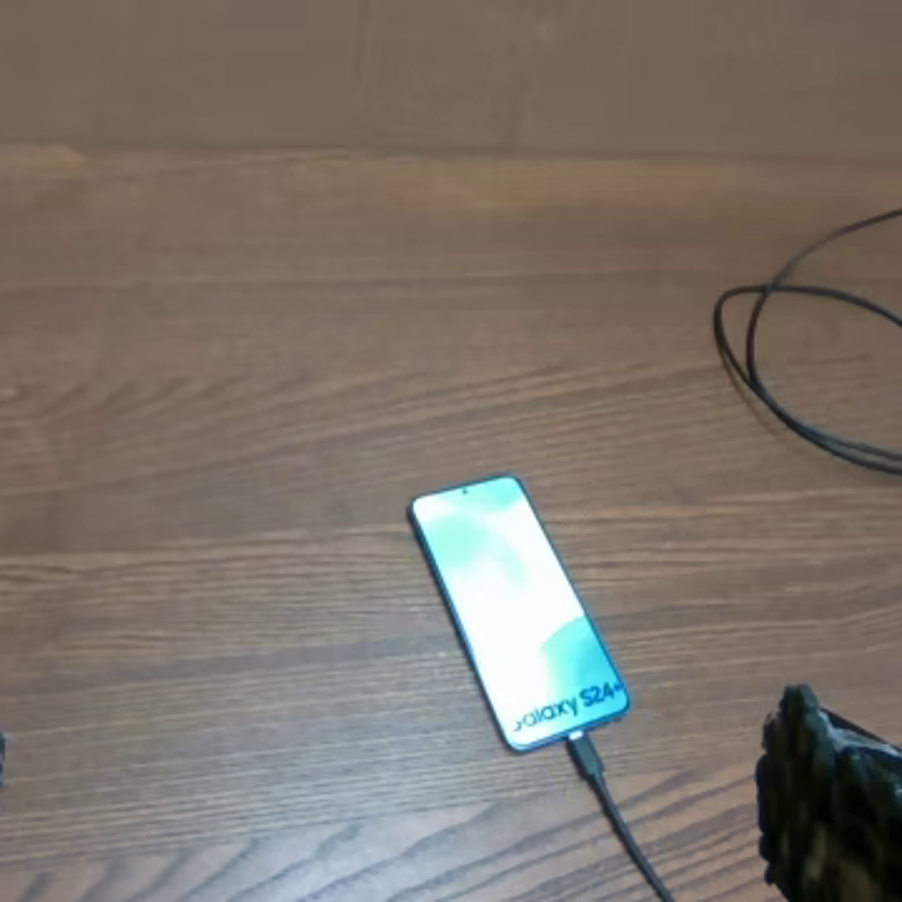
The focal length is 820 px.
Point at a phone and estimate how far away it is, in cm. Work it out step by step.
Location: (532, 642)
Opposite edges: (469, 484), (571, 730)
Size in the image = sqrt((571 - 469)^2 + (730 - 484)^2) = 266 px
Real size: about 15.5 cm
Depth = focal length * real size / size in the image = 820 * 15.5 / 266 = 47.8 cm
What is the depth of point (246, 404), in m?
0.533
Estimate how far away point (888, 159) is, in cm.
82.6
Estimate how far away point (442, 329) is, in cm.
59.9
